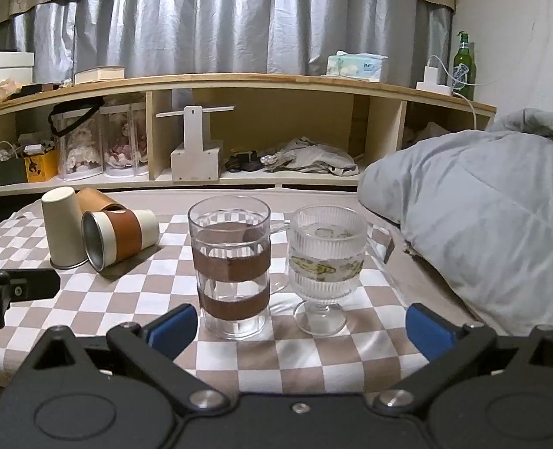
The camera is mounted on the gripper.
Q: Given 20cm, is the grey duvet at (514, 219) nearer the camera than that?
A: No
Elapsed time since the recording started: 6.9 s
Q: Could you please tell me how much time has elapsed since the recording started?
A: 6.9 seconds have elapsed since the recording started.
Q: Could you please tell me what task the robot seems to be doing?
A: The gripper seems to be positioned to pick up or move one of the drinking vessels in front of it.
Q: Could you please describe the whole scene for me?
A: Two clear glass vessels stand on a brown and white checkered cloth in front of a dark gripper with blue pads, and a few cups sit off to the left. Behind them is a wooden shelf holding assorted items, with a silvery grey curtain above it. Grey bedding is piled up on the right.
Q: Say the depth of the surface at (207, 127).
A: The camera is 85.6cm from the surface at (207, 127).
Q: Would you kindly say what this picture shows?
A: The picture shows an open gripper with blue pads facing two clear glass vessels on a checkered cloth, with some cups to the left.
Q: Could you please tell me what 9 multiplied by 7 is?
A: 9 multiplied by 7 is 63.
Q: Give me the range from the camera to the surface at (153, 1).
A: 89.0cm from the camera.
